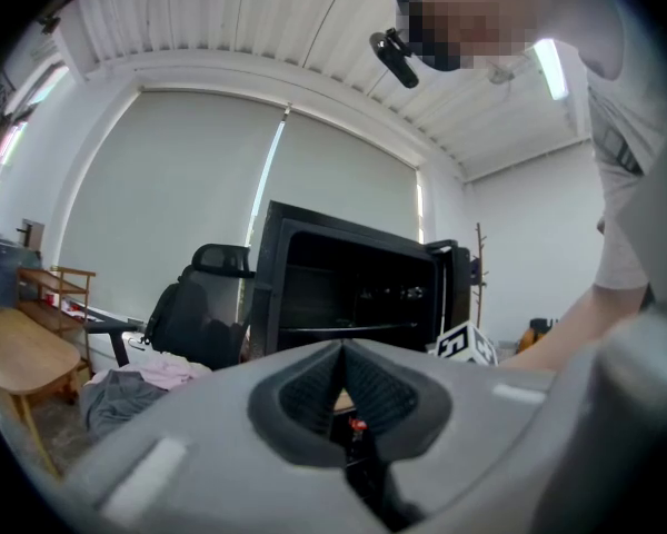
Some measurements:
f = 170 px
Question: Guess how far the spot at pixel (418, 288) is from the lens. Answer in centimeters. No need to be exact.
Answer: ~36 cm

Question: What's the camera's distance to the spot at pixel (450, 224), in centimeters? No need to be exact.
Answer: ~179 cm

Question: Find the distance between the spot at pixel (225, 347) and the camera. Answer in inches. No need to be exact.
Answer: ~27 in

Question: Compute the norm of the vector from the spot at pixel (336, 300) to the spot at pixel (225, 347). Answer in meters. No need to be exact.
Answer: ~0.60 m

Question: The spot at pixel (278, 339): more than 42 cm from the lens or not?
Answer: no

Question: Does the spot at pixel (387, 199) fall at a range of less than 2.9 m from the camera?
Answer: yes

